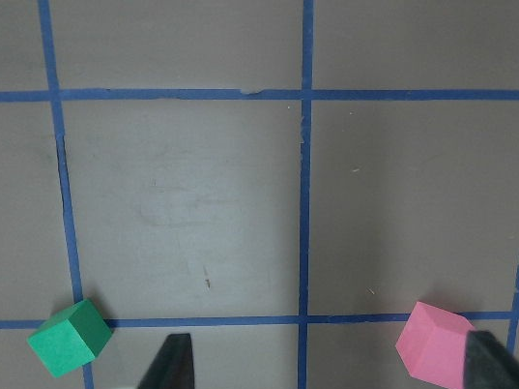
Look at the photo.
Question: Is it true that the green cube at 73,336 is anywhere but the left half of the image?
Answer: no

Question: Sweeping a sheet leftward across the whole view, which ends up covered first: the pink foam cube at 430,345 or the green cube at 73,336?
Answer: the pink foam cube

